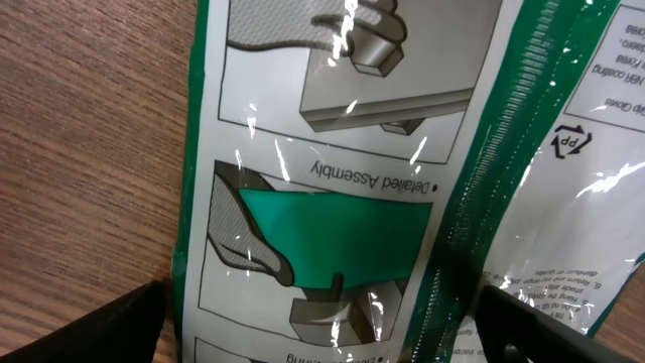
Quick one: lateral offset from the jaws to the packet at column 401, row 147 (centimetres)?
Answer: right: 1.9 cm
depth from camera for the packet at column 401, row 147
[centimetres]
Answer: 7.3 cm
gripper cam: up or down to line up with the packet at column 401, row 147?
Answer: up
